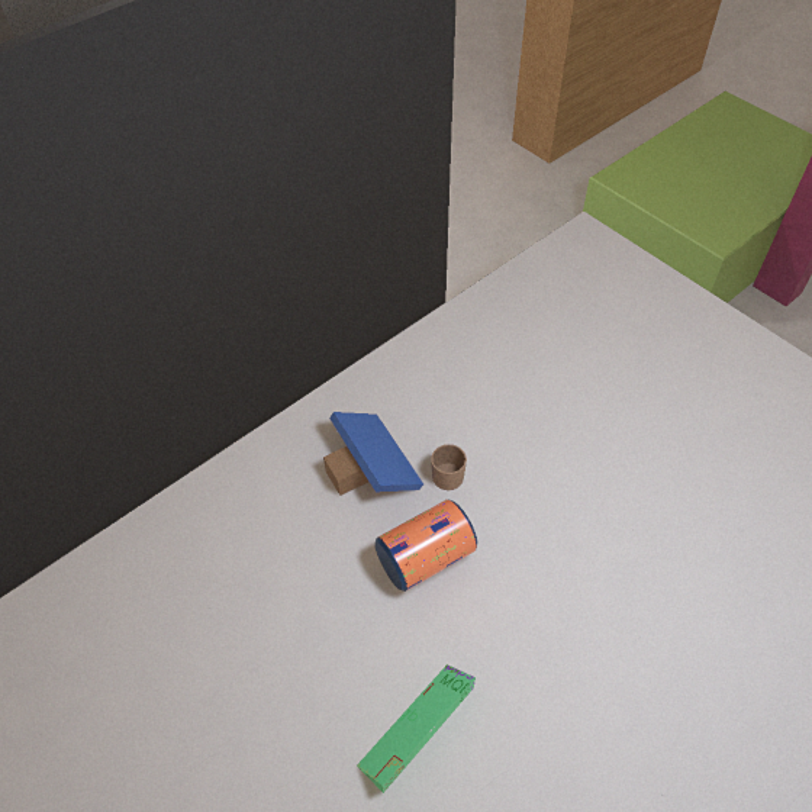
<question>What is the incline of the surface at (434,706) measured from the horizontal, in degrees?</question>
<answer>42</answer>
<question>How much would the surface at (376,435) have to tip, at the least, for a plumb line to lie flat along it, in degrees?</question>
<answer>52</answer>
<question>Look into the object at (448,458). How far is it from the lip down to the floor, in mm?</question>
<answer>42</answer>
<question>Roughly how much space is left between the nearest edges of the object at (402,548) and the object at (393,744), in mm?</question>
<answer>98</answer>
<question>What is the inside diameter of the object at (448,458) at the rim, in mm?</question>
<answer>43</answer>
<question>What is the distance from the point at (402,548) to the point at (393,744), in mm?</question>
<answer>216</answer>
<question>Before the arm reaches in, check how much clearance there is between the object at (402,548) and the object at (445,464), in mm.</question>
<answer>40</answer>
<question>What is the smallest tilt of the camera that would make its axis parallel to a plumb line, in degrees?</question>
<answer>37</answer>
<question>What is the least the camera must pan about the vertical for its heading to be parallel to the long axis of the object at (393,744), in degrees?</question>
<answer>44</answer>
